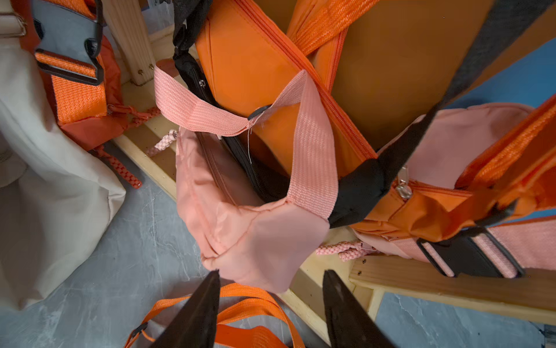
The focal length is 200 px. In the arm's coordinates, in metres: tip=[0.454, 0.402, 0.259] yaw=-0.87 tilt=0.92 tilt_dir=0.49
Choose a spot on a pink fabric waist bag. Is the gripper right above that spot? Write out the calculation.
Pink fabric waist bag: at (255, 235)
Where the gripper would land: (255, 276)
Offset right in the picture ≈ -0.004 m
Offset up in the picture ≈ 0.023 m
Picture right, in the arm's axes = (cos(yaw), sin(yaw)) = (cos(-0.87), sin(-0.87)) = (0.645, -0.764)
Picture up, in the arm's axes = (-sin(yaw), cos(yaw)) = (0.764, 0.645)
Move = offset right × picture right + offset up × picture up = -0.004 × (0.645, -0.764) + 0.023 × (0.764, 0.645) = (0.015, 0.018) m
Goal = tip + move = (0.454, 0.402) + (0.015, 0.018) = (0.469, 0.420) m
Distance to move = √(0.015² + 0.018²) = 0.023 m
Lined up (within 0.02 m)? 0.023 ≥ 0.02, so no
